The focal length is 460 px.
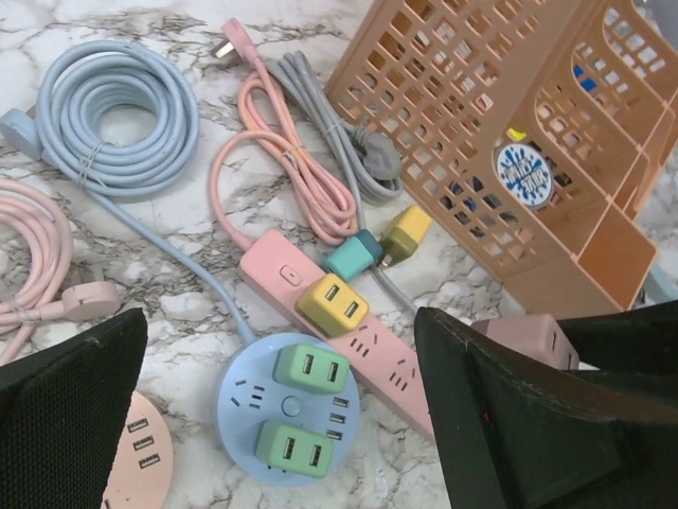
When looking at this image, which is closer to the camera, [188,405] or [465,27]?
[465,27]

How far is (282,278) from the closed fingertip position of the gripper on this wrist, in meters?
0.210

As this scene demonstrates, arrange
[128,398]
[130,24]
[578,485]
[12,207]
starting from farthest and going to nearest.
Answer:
[130,24] → [12,207] → [128,398] → [578,485]

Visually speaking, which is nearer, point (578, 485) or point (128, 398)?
point (578, 485)

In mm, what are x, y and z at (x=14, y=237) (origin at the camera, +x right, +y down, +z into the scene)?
(-237, -13, 316)

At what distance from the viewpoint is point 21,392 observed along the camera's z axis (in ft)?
0.252

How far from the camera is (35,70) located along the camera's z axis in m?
0.354

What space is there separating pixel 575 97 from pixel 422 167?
0.578 feet

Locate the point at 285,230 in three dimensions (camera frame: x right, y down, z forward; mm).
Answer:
(-47, -21, 398)

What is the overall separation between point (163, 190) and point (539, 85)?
32.1 centimetres

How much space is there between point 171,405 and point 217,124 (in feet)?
0.784

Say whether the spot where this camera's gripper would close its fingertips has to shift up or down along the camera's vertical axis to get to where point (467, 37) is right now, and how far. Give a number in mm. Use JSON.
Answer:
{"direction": "up", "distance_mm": 165}

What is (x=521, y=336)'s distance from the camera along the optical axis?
241mm

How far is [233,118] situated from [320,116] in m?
0.078

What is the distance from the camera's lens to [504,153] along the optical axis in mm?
414

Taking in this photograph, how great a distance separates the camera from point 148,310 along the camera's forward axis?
1.109ft

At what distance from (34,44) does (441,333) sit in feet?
1.357

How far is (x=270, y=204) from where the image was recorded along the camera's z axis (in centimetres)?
40.0

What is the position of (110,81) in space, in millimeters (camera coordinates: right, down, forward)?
(-173, -132, 335)

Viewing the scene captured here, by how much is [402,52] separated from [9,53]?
1.034ft

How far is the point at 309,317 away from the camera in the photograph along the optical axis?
33.4 centimetres

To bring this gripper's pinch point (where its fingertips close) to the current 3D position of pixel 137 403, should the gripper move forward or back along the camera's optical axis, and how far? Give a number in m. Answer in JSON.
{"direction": "forward", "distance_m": 0.145}

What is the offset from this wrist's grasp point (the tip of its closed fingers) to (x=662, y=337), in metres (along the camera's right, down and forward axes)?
(0.170, 0.019, 0.077)

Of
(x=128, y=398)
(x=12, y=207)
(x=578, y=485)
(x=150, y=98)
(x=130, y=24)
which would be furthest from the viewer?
(x=130, y=24)

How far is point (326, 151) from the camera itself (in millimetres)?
436

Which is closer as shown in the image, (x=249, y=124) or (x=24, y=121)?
(x=24, y=121)

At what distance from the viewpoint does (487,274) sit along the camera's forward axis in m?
0.467
